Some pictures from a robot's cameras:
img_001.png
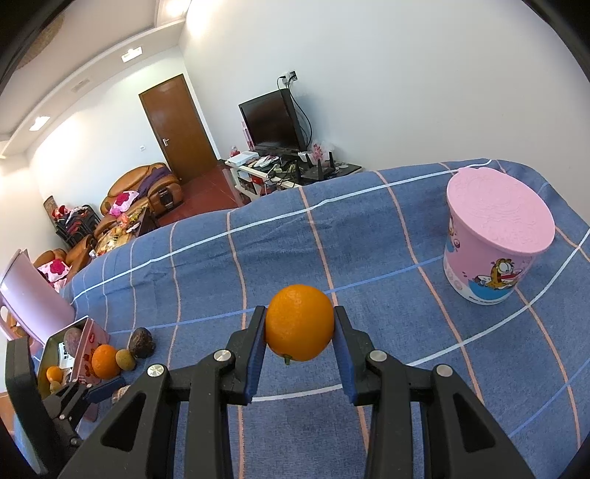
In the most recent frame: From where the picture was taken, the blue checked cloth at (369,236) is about 9 inches away.
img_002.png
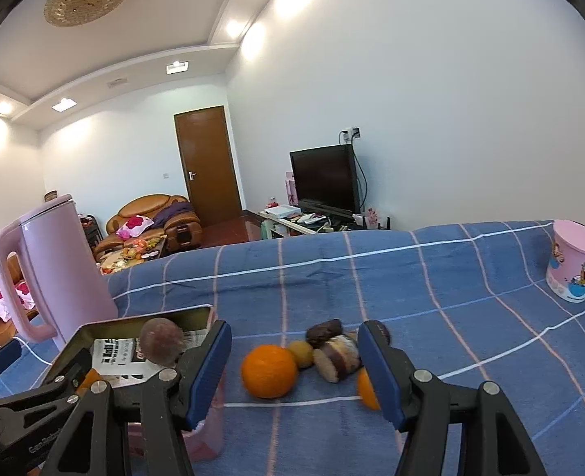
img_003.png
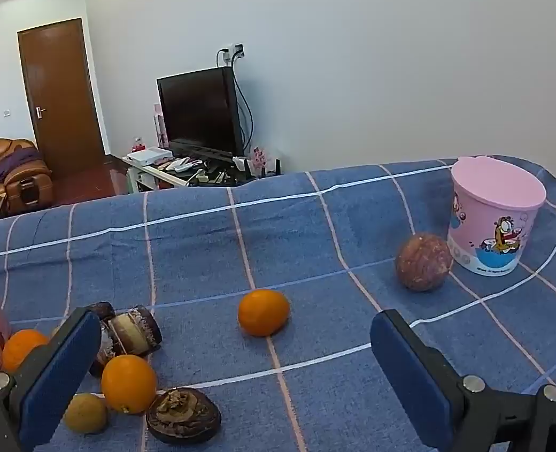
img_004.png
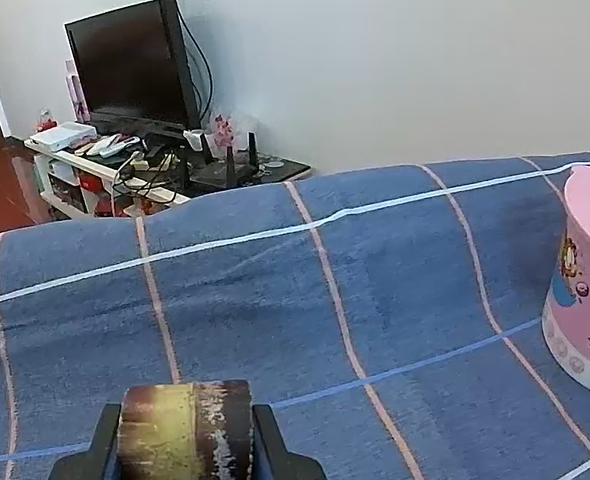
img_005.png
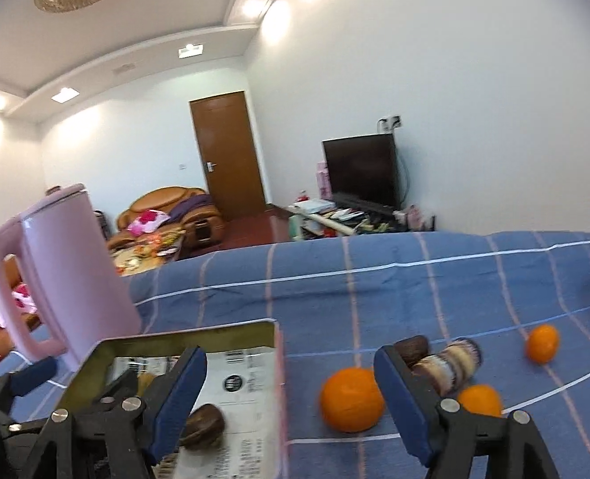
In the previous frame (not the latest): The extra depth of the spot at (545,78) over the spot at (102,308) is 23 inches.
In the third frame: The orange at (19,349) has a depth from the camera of 7 inches.
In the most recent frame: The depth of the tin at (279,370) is 6 inches.
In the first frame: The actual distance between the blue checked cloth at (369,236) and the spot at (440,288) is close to 3 inches.
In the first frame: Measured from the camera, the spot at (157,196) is 103 inches away.
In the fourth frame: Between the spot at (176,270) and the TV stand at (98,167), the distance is 57 inches.
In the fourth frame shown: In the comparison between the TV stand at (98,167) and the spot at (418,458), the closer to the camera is the spot at (418,458).
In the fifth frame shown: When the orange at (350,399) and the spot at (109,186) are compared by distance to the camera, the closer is the orange at (350,399).
